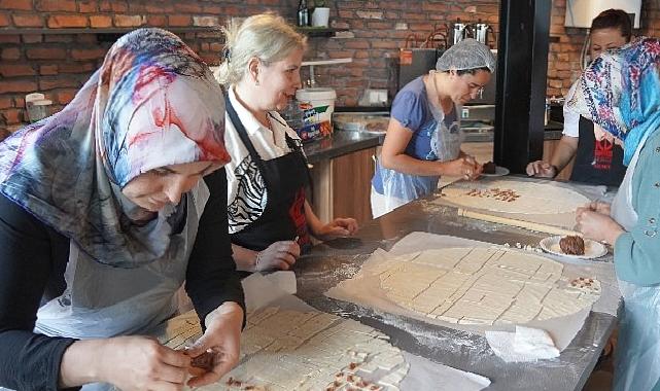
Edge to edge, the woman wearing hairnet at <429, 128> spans 38cm.
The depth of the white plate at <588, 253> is 278cm.
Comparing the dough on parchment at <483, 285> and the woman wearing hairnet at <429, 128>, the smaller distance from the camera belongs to the dough on parchment.
